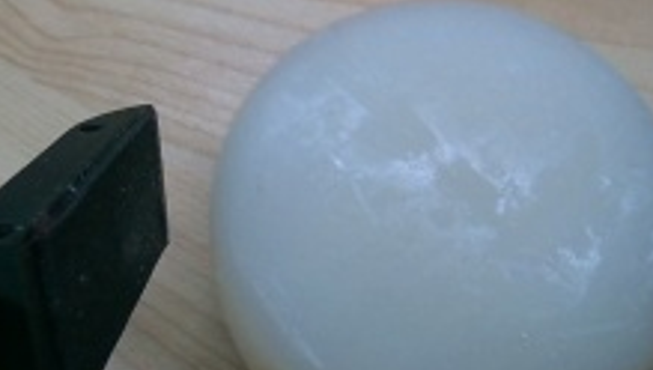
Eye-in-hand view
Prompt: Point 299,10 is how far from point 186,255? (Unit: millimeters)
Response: 59mm

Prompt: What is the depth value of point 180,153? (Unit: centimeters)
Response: 13.0cm

